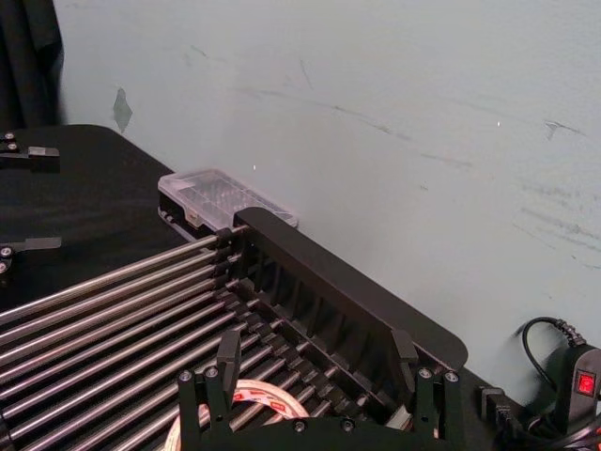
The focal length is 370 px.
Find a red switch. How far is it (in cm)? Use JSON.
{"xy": [581, 385], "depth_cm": 24.5}
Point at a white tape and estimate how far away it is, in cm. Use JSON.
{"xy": [272, 399], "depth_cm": 25.5}
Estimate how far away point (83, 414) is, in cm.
23.5
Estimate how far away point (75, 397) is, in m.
0.242
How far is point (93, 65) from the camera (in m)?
0.695
